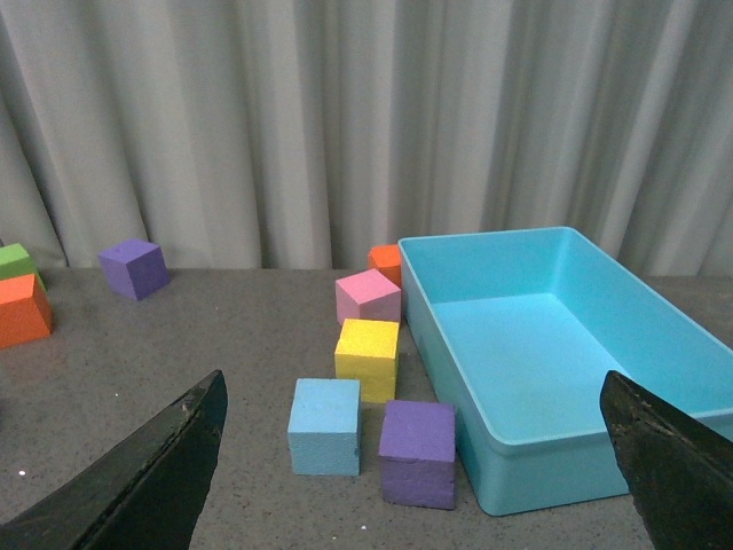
Question: Does the yellow cube at pixel column 368, row 355 fit in 4 centimetres of space side to side? Answer in JSON.
Answer: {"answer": false}

Question: The blue bin at pixel column 522, row 317 — depth? Use centimeters. Answer in JSON.
Answer: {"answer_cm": 58.3}

